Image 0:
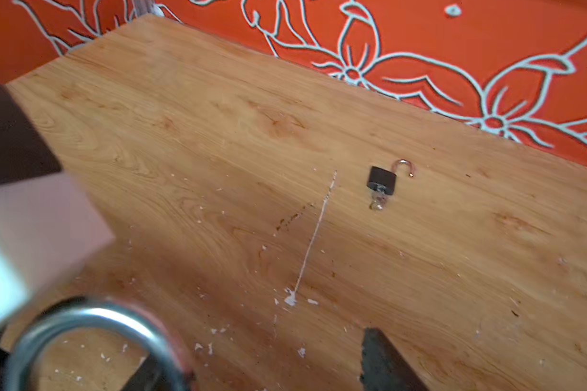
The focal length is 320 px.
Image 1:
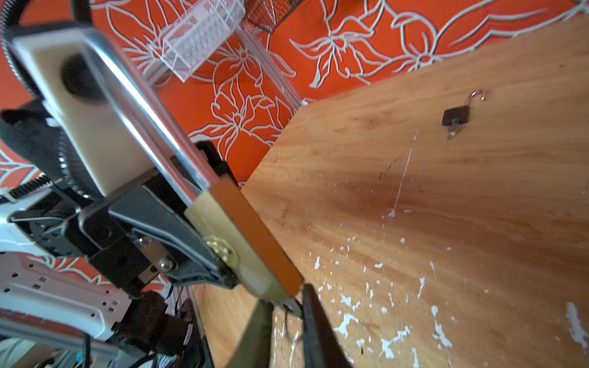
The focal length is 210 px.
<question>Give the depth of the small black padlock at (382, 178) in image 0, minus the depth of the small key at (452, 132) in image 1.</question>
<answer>0.076 meters</answer>
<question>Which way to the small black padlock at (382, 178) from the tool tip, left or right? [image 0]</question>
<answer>right</answer>
